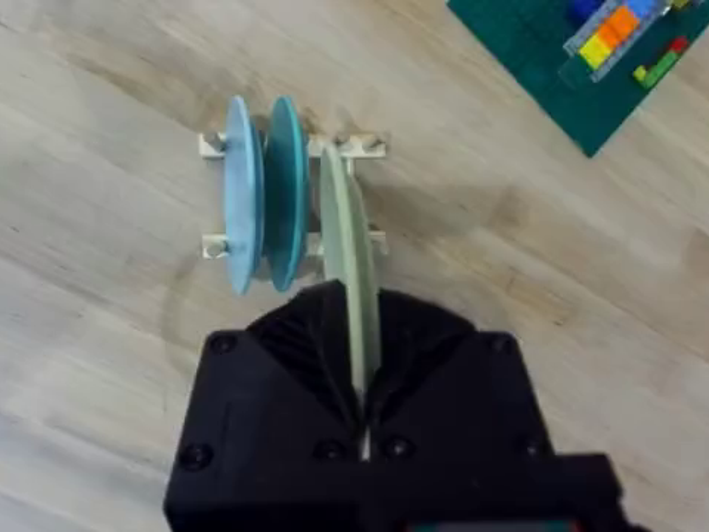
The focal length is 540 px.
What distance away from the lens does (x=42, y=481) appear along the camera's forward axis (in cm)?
37.9

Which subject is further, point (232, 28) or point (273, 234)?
point (232, 28)

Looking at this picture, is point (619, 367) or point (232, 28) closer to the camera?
point (232, 28)

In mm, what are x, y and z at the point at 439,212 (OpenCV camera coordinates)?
(63, -40, 403)

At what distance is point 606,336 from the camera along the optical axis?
43.8 centimetres

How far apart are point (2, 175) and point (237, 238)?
17.4cm

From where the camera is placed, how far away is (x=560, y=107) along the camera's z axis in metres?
0.406

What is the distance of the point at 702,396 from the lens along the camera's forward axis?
1.506ft

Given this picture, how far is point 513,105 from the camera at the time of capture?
403 millimetres

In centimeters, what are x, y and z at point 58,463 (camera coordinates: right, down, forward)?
(-20.7, 13.8, 38.0)

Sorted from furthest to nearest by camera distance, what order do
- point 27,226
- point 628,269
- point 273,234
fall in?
point 628,269 → point 27,226 → point 273,234

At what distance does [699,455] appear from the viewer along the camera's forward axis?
0.465m

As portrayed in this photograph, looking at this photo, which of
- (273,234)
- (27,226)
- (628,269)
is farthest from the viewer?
(628,269)

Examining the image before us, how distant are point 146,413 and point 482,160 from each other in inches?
12.02

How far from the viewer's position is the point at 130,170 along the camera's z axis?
365 mm

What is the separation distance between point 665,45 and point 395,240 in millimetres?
255

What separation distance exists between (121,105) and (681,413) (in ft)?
1.639

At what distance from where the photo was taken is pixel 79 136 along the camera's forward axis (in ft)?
1.174

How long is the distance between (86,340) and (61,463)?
89 millimetres

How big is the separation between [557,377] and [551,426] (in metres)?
0.041

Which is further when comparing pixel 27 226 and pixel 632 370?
pixel 632 370

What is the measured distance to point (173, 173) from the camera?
37.0 cm

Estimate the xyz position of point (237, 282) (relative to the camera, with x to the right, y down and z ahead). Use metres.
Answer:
(-0.068, 0.010, 0.314)
